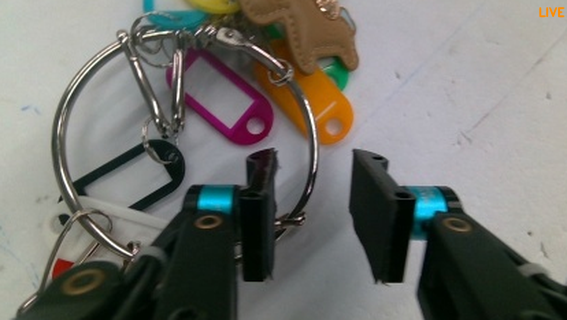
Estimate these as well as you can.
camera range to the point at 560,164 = 12.7 cm
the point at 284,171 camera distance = 11.4 cm
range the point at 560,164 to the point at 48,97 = 21.0 cm
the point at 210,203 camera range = 7.4 cm
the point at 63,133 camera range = 9.6 cm
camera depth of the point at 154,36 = 9.8 cm
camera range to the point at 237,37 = 10.2 cm
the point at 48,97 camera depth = 11.1 cm
